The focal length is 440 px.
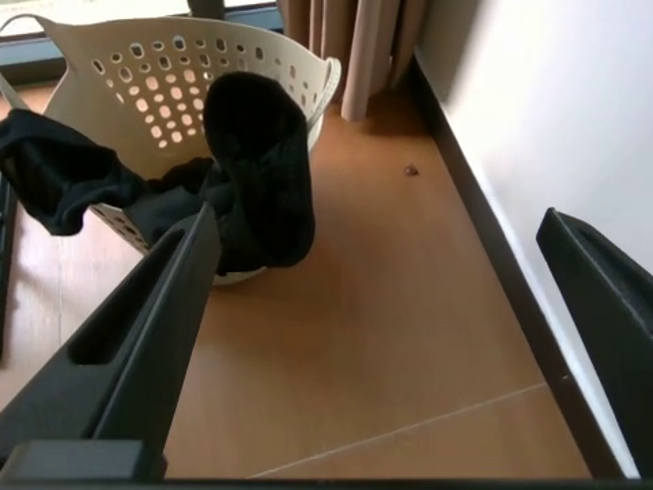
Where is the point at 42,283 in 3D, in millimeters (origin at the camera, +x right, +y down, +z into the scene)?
(-520, 71, 820)

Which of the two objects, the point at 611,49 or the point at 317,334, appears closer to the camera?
the point at 611,49

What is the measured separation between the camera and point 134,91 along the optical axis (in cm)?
72.2

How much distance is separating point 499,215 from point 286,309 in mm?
432

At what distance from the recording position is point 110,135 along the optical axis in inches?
28.33

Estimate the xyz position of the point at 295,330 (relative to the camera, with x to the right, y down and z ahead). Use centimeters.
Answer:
(-5.4, 15.0, 77.7)

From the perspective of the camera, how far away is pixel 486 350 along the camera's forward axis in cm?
76.1

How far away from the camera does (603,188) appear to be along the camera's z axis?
22.17 inches

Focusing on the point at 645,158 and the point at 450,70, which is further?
the point at 450,70

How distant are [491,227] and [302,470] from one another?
543 millimetres

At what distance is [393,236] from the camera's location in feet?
2.843

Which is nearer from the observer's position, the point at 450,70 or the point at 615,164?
the point at 615,164

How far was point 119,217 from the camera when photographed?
56.3cm

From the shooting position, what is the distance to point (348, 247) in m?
0.854

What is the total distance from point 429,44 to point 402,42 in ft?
0.338

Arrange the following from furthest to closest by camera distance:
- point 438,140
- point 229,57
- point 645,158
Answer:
point 438,140
point 229,57
point 645,158

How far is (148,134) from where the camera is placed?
78.5 centimetres

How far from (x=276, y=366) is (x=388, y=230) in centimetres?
33.7

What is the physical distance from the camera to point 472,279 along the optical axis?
0.823 metres

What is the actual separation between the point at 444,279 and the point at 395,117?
1.354 feet

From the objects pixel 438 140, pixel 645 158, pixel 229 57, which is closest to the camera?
pixel 645 158

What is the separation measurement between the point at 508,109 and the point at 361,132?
0.349 meters

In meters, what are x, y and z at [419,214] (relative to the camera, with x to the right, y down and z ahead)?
(0.190, -0.062, 0.889)
